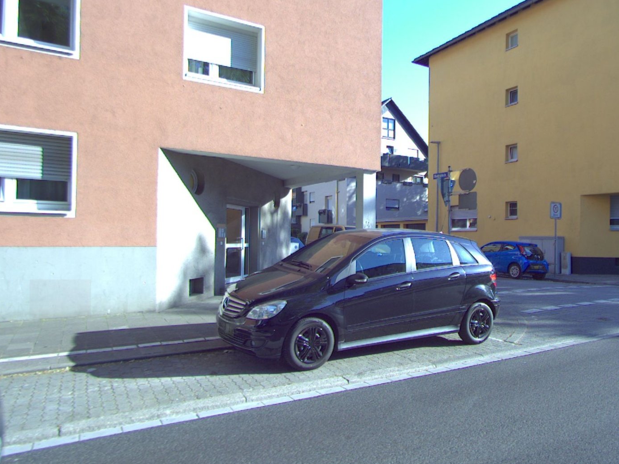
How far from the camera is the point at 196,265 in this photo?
384 inches

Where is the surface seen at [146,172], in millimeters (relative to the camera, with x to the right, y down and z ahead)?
(-3010, -1058, 8325)

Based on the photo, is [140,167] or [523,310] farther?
[523,310]

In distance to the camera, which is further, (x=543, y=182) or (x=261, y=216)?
(x=543, y=182)

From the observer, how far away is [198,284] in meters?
9.99

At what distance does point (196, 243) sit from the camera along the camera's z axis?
32.1 feet

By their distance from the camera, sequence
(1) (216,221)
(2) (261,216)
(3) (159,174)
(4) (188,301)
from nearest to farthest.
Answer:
(3) (159,174), (4) (188,301), (1) (216,221), (2) (261,216)

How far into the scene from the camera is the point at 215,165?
10529mm

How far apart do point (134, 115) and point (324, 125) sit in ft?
13.1

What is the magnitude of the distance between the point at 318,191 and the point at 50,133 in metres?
38.4

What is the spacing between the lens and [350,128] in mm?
10338

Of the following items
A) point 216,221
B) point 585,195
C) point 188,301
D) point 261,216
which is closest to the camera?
point 188,301

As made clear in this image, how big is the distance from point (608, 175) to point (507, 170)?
4959 millimetres

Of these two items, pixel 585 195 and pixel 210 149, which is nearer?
pixel 210 149

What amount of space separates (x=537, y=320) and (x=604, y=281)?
9543 mm

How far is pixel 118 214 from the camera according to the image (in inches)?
319

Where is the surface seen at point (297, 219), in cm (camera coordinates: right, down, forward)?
(-126, -132, 4958)

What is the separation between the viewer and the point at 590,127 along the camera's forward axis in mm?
18364

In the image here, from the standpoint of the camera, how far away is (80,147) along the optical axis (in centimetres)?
786

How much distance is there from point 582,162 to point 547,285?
832 centimetres

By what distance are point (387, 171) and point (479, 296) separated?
130ft

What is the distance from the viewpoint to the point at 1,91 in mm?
7329

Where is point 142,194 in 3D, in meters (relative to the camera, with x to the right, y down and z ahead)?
(-3.06, -0.67, 8.29)
